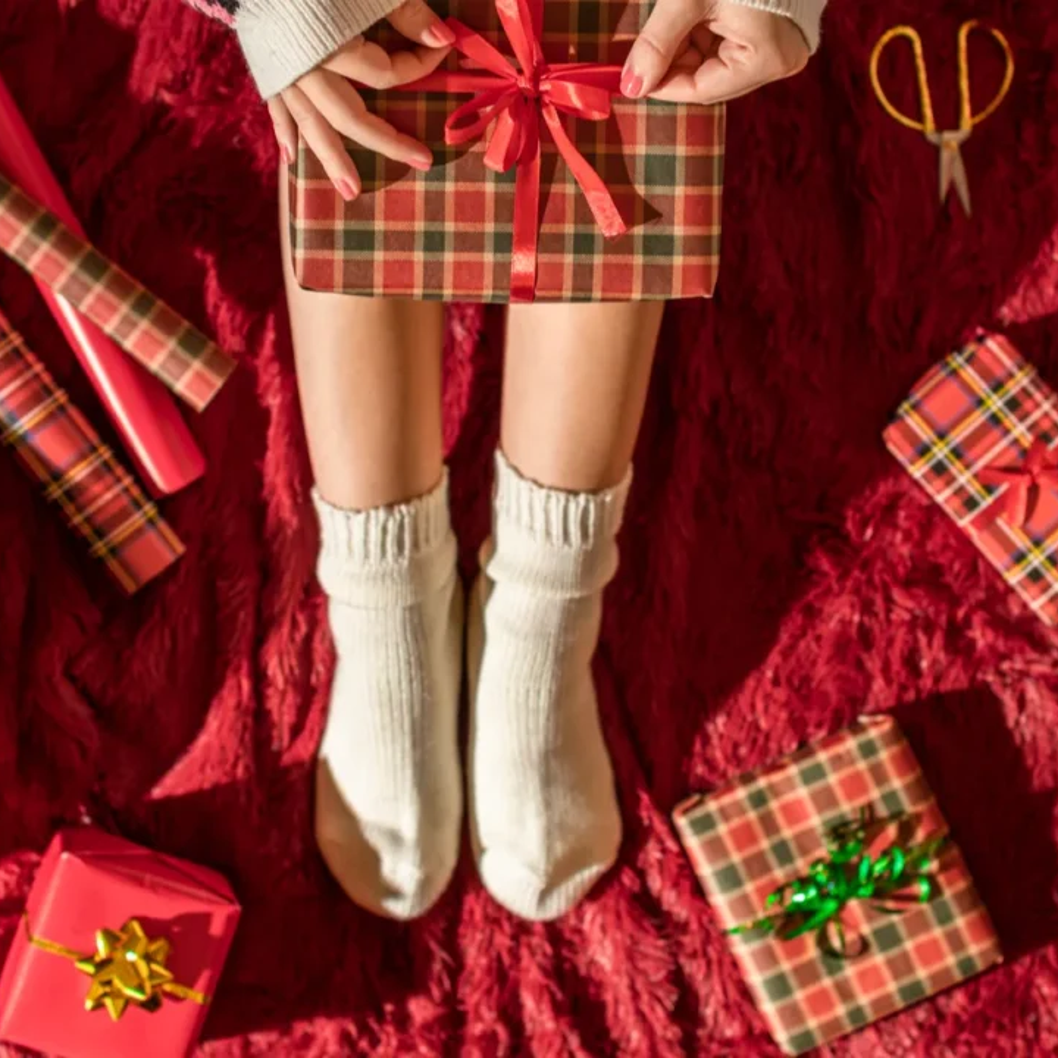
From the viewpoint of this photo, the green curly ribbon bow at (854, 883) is 1.3 m away.
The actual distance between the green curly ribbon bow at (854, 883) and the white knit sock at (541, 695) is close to 0.2 m.
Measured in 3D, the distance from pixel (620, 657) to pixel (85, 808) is 0.4 m.
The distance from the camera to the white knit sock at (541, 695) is 1.3 m.
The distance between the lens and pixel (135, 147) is 1.3 m.
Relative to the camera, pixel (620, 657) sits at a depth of 1.4 m.
